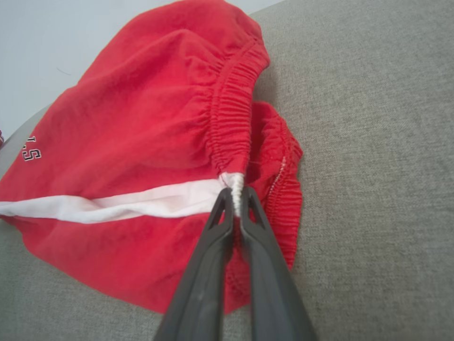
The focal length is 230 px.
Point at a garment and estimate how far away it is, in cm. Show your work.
Location: (131, 132)
Edges: (95, 289), (267, 55)
Size in the image = sqrt((267 - 95)^2 + (289 - 55)^2) = 290 px
Physical size ≈ 18.0 cm
Depth = focal length * physical size / size in the image = 230 * 18.0 / 290 = 14.3 cm
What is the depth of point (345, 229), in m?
0.105
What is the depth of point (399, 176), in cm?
10.7
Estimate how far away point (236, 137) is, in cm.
11.7
